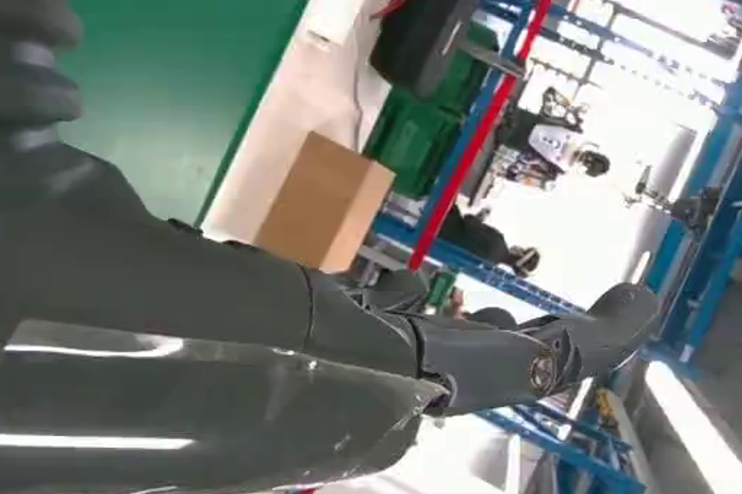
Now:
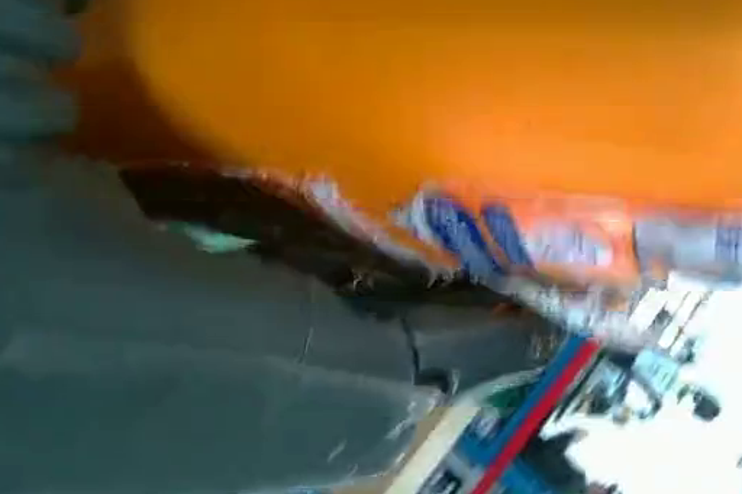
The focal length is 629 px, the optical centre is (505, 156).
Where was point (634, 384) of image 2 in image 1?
[532, 157]
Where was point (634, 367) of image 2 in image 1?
[530, 141]
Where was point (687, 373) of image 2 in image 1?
[577, 138]
